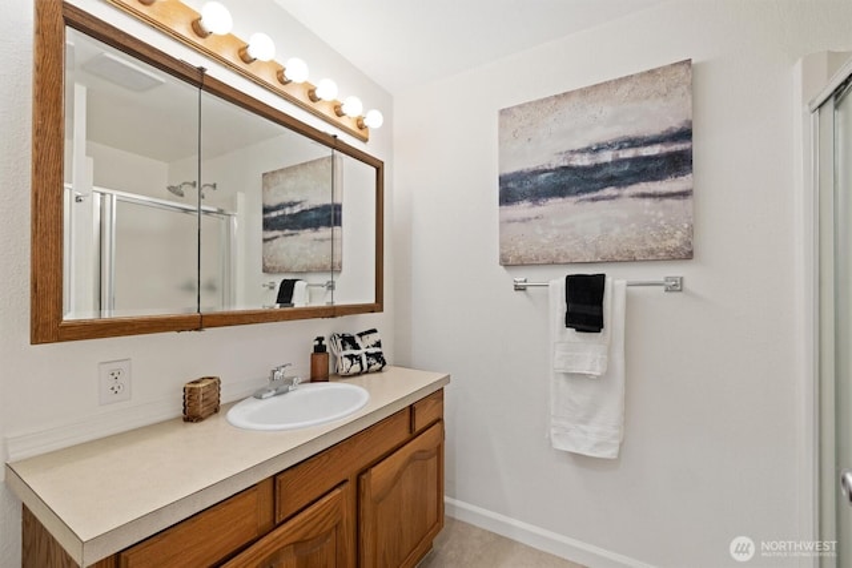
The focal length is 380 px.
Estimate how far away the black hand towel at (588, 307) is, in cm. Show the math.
Edges: (585, 273), (585, 333)
Physical size: about 24.4 cm
Size in the image = 333 - 273 = 60 px
Distance from the camera = focal length * physical size / size in the image = 380 * 24.4 / 60 = 154.5 cm
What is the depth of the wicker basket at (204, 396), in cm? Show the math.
Edges: (201, 377), (201, 421)
Physical size: about 13.3 cm
Size in the image = 421 - 377 = 44 px
Distance from the camera = focal length * physical size / size in the image = 380 * 13.3 / 44 = 114.9 cm
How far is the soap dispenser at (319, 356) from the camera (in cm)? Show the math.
Edges: (319, 336), (319, 382)
Physical size: about 19.5 cm
Size in the image = 382 - 336 = 46 px
Distance from the camera = focal length * physical size / size in the image = 380 * 19.5 / 46 = 161.1 cm
